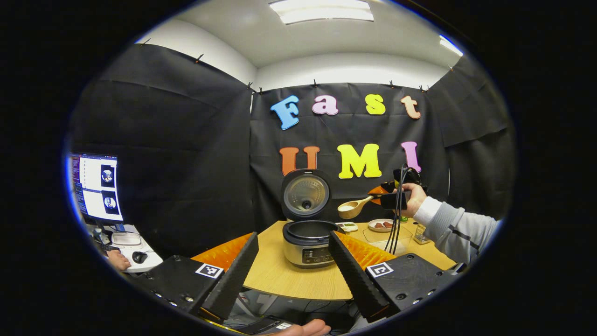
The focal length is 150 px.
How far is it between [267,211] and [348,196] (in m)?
0.650

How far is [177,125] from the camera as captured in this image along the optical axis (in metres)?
0.597

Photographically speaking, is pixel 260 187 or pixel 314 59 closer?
pixel 260 187

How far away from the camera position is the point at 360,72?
54.84 inches

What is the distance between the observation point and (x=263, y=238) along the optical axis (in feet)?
2.344

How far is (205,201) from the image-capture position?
80.6cm

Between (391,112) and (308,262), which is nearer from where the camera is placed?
(308,262)

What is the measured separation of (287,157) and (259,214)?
580 mm

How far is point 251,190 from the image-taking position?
1179mm

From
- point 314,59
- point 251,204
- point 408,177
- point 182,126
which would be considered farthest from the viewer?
point 314,59

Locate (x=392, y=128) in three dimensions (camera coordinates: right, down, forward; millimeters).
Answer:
(778, -398, 1002)

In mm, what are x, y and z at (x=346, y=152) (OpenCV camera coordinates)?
(375, -160, 1097)

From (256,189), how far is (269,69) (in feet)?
6.851

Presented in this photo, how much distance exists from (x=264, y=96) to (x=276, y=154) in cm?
68.0

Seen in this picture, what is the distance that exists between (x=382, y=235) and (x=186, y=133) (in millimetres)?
1285

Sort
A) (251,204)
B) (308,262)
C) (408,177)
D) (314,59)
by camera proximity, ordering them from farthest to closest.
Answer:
(314,59), (251,204), (308,262), (408,177)

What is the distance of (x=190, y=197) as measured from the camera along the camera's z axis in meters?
0.709

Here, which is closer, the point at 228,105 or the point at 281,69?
the point at 228,105

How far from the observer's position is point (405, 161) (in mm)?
941

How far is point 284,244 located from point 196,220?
64.5 centimetres

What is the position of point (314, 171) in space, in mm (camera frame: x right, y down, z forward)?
(63, 2, 582)

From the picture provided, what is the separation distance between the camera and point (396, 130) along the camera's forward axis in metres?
0.987

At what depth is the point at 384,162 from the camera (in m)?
1.018
